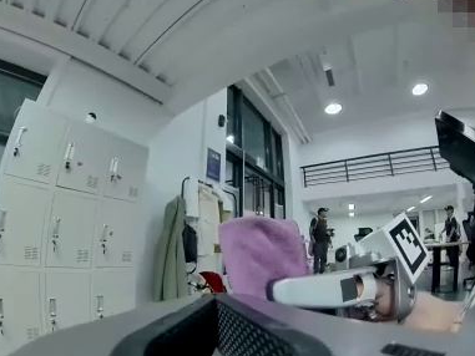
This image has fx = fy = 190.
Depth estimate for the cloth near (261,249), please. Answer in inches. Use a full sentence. Relative to the camera, the cloth near (261,249) sits at a depth of 6.2 in.
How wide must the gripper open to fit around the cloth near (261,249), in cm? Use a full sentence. Measured across, the cloth near (261,249) comes to 5.9 cm.
